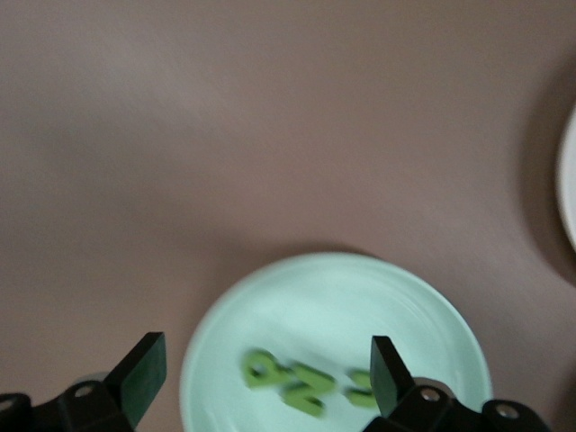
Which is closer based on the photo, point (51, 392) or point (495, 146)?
point (495, 146)

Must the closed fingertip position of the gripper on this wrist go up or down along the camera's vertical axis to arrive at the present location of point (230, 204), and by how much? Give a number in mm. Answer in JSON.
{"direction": "up", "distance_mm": 73}

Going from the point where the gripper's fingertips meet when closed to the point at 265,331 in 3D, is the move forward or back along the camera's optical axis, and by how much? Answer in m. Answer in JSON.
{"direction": "forward", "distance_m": 0.071}

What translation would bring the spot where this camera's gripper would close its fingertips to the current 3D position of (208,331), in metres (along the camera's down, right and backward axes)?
(0.013, -0.045, -0.069)

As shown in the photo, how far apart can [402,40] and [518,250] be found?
0.520 ft

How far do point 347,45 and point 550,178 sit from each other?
159 millimetres

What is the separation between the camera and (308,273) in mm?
228

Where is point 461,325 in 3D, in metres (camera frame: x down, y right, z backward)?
(0.064, 0.104, -0.211)

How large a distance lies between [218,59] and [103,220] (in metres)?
0.135

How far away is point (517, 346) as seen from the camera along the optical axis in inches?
9.34

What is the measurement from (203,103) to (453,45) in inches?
6.56

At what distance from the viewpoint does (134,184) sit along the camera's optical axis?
23.8cm

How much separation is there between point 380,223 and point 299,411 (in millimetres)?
141

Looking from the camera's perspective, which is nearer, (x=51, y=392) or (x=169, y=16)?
(x=169, y=16)

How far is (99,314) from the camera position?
0.246m

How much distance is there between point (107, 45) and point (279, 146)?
133mm

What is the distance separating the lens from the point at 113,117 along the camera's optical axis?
0.235m

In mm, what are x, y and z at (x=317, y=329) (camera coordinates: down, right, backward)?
(74, 18, -234)

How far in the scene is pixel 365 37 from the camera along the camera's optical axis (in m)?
0.225

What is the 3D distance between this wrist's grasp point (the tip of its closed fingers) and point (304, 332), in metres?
0.074

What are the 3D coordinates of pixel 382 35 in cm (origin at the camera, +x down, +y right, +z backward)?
(-11.9, 5.9, -22.4)

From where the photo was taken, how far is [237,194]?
0.236 m

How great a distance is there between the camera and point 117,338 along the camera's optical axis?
24.7cm

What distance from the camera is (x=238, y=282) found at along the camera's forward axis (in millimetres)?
240
